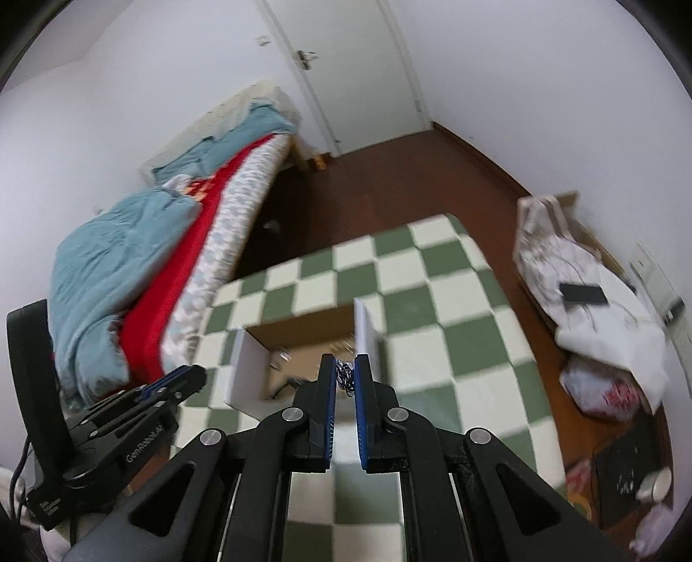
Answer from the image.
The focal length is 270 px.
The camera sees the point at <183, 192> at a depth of 1603 millimeters.
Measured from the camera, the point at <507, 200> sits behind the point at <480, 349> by 790 millimeters.
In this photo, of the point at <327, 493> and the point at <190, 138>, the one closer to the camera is the point at <327, 493>.
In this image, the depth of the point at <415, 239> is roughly 460 millimeters.
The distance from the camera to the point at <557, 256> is 578 millimeters.
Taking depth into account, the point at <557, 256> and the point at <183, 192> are 2164 millimeters apart.
